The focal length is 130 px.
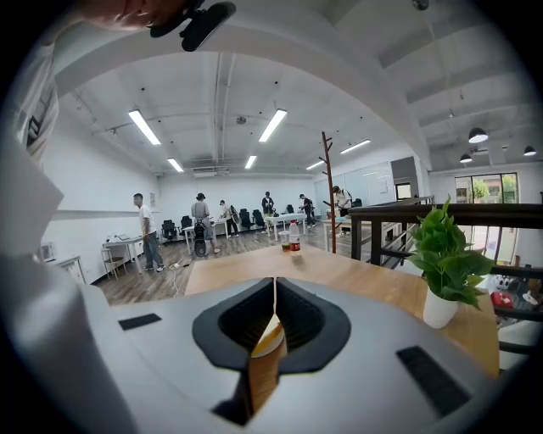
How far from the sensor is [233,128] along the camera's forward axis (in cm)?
339.1

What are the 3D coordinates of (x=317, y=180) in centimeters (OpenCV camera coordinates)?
(242.4, -199.7, 680.9)

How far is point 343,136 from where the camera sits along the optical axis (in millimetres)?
4416

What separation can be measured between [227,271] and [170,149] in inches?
192.96

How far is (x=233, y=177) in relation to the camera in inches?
226.75

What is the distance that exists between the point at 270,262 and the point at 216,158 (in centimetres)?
539.3

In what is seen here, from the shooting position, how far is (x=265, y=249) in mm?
978

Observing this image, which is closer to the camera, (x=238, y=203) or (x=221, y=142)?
(x=221, y=142)

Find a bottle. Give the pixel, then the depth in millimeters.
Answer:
(294, 237), 766 millimeters

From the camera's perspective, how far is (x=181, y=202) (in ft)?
16.719

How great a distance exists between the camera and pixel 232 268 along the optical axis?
2.249ft

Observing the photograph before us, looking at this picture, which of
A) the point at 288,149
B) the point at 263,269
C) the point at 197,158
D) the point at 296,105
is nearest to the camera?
the point at 263,269

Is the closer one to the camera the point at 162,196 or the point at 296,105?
the point at 296,105

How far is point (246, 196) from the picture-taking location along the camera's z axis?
5.991 metres

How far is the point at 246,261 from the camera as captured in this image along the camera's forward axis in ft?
2.551

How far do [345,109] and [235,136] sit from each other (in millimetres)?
3628

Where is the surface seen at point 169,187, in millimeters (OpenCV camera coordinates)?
(-4815, -1288, 4838)

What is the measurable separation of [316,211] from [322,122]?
4.490 metres
